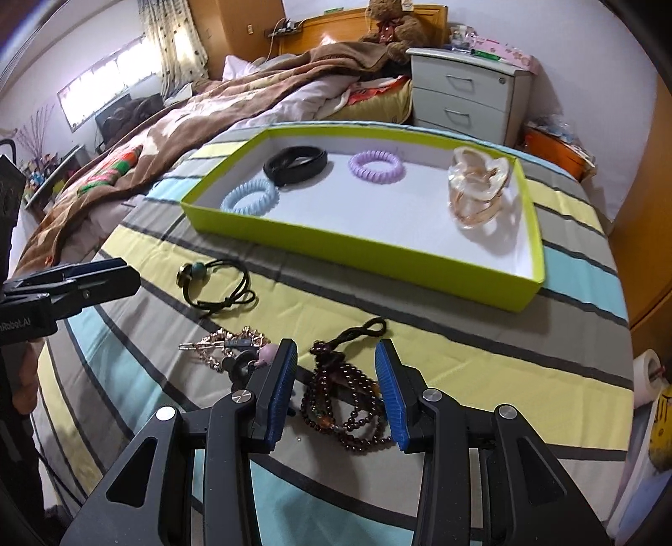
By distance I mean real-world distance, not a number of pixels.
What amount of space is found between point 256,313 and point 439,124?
99.0 cm

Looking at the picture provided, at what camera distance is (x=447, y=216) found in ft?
0.593

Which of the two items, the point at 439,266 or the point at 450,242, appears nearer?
the point at 439,266

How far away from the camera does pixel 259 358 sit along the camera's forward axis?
0.126 meters

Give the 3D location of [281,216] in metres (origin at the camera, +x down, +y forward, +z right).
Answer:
(-0.054, 0.203, -0.043)

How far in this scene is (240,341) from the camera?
0.139 meters

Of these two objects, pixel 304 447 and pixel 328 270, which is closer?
pixel 304 447

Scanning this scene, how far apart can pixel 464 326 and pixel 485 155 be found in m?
0.154

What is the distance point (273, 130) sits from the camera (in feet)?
0.860

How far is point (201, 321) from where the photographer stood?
0.158 m

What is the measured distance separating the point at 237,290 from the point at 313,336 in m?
0.062

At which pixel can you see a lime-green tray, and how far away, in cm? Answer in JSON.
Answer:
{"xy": [357, 257], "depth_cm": 15.0}

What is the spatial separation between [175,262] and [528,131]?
120.4cm

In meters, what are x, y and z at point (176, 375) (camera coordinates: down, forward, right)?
(0.060, 0.137, -0.102)

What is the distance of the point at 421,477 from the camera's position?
0.091 metres

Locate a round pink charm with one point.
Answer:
(266, 354)

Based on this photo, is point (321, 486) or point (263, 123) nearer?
point (321, 486)

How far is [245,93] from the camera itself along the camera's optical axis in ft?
2.965

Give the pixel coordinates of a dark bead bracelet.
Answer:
(340,403)

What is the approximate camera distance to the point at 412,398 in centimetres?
7.5
